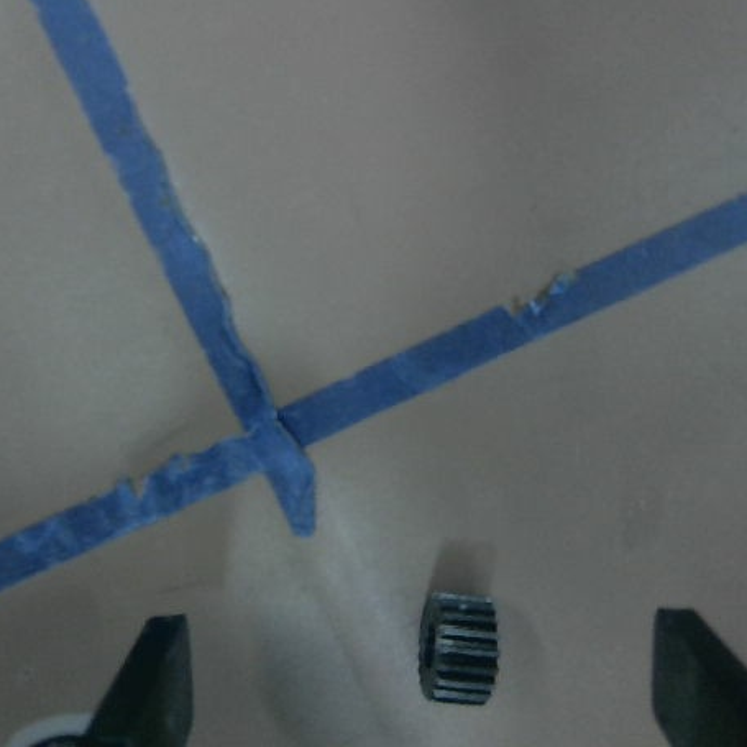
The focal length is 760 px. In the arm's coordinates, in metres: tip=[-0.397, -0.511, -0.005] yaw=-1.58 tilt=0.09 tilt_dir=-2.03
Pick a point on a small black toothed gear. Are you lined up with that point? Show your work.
Small black toothed gear: pixel (460, 631)
Where the gripper would land: (413, 618)
Offset right in the picture ~ 0.009 m
Offset up in the picture ~ 0.000 m
Picture right, in the arm's axes = (cos(yaw), sin(yaw)) = (cos(-1.58), sin(-1.58)) = (-0.009, -1.000)
Picture up, in the arm's axes = (-sin(yaw), cos(yaw)) = (1.000, -0.009)
Move = offset right * picture right + offset up * picture up = 0.009 * (-0.009, -1.000) + 0.000 * (1.000, -0.009) = (0.000, -0.009) m
Target = tip + move = (-0.397, -0.511) + (0.000, -0.009) = (-0.397, -0.520) m
Distance to move = sqrt(0.000**2 + (-0.009)**2) = 0.009 m
Lined up (within 0.02 m)? 0.009 < 0.02, so yes
